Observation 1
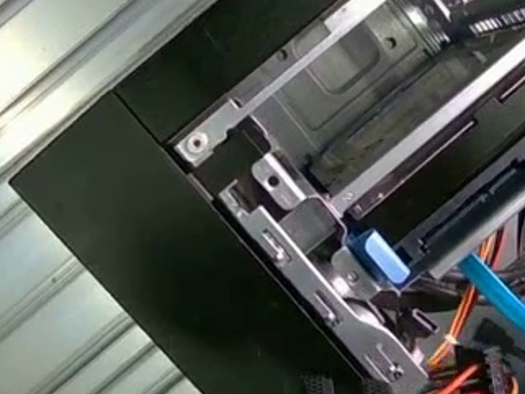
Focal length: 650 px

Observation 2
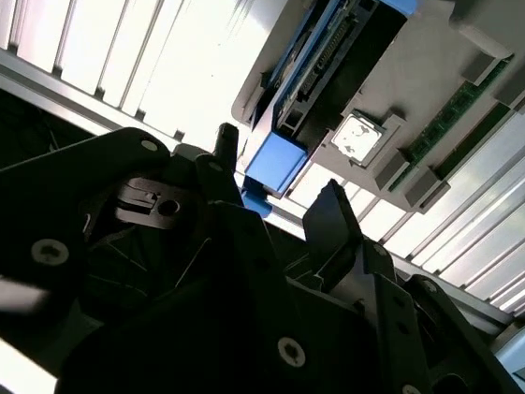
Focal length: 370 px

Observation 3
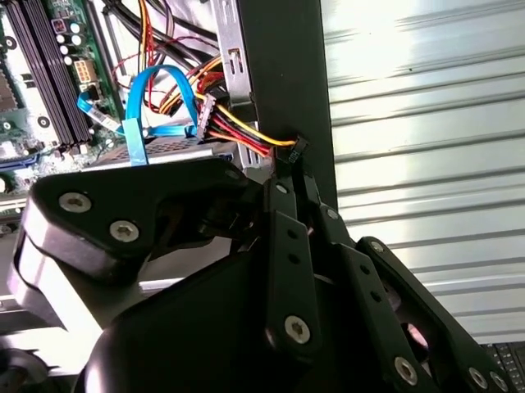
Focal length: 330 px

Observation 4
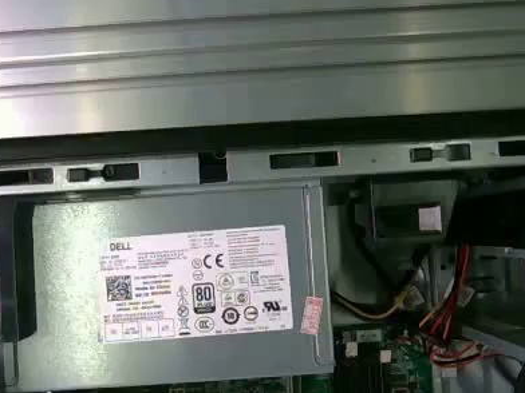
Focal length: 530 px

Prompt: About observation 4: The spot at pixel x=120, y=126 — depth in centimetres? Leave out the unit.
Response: 37.4

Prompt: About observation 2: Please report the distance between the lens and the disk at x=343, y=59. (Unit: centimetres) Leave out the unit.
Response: 15.8

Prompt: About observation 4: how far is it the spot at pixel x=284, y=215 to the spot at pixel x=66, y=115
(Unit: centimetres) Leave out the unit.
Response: 22.4

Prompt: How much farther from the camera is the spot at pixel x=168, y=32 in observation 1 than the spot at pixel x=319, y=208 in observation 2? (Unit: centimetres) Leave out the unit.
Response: 17.7

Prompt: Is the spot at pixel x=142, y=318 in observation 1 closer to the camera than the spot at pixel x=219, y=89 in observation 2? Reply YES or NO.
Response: YES.

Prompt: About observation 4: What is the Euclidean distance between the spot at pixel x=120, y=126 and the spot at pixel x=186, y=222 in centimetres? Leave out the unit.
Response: 18.5

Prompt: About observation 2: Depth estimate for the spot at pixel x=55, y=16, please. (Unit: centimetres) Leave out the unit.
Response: 29.5

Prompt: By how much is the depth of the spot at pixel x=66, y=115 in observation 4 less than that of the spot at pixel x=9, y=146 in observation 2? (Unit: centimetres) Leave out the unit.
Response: 88.4

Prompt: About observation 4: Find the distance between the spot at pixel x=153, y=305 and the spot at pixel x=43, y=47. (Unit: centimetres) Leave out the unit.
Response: 24.9

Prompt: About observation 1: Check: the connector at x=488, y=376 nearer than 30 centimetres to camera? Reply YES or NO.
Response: YES.

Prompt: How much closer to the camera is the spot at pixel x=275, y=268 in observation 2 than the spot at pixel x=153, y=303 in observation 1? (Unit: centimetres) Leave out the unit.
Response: 9.0

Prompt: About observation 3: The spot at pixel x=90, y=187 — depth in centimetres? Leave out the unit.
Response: 7.7

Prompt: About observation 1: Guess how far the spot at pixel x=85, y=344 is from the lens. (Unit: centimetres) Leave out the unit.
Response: 35.3

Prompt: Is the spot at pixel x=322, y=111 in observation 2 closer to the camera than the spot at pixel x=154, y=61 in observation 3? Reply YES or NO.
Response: YES.

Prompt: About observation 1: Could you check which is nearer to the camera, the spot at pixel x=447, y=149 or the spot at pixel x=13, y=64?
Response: spot at pixel x=447, y=149

